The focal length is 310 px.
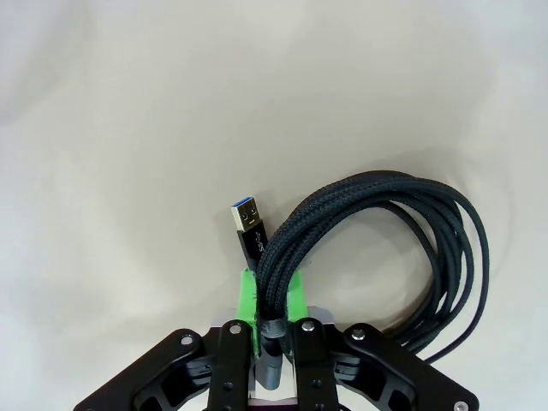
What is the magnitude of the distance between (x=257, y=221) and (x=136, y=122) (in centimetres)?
7.5

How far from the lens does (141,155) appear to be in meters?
0.138

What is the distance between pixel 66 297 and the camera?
157 mm

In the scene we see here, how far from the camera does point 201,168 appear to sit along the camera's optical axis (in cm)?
14.1

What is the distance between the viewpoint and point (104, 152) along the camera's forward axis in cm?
13.6

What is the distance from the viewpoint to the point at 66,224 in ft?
0.476

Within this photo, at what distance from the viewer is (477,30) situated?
0.414 ft

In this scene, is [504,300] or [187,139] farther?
[504,300]

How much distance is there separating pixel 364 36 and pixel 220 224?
0.115m

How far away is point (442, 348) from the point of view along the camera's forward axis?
7.17 inches

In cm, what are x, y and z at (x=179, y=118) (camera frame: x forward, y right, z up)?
(13.5, -4.3, 4.3)

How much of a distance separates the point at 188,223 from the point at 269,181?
0.045m

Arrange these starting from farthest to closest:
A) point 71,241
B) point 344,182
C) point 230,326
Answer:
point 71,241
point 344,182
point 230,326

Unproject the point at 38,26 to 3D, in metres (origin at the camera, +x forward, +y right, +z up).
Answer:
(0.113, -0.131, 0.103)

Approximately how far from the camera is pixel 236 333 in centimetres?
10.0

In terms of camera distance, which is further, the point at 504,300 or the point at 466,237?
the point at 504,300

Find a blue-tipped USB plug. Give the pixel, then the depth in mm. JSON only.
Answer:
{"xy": [250, 224], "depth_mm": 141}

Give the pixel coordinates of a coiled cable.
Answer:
[402, 241]

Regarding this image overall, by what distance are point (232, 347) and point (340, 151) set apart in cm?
9.8
